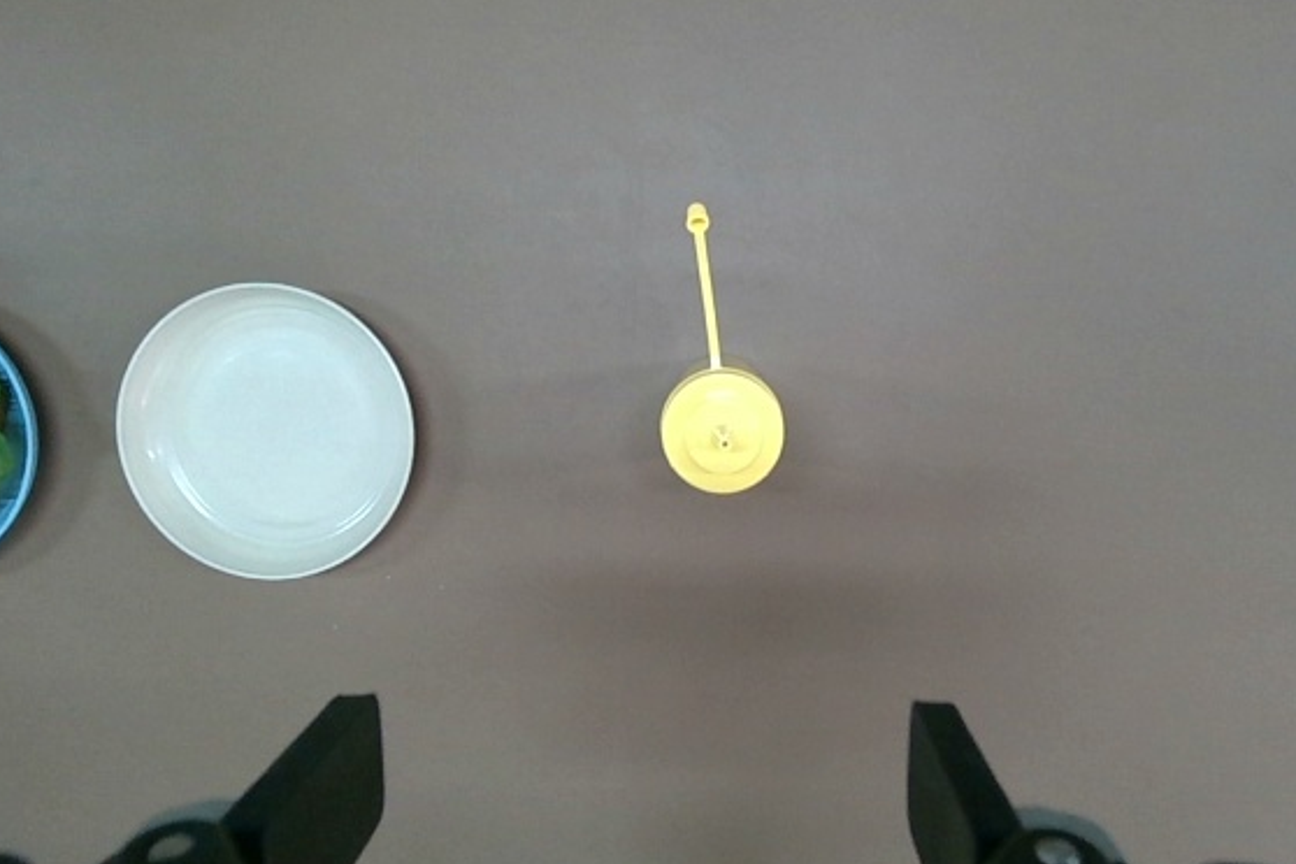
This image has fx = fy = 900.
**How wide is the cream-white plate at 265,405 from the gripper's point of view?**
The cream-white plate at 265,405: about 19.6 cm.

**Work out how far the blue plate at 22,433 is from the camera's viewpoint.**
60.3 cm.

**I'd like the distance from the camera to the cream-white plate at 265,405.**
Around 60.8 cm.

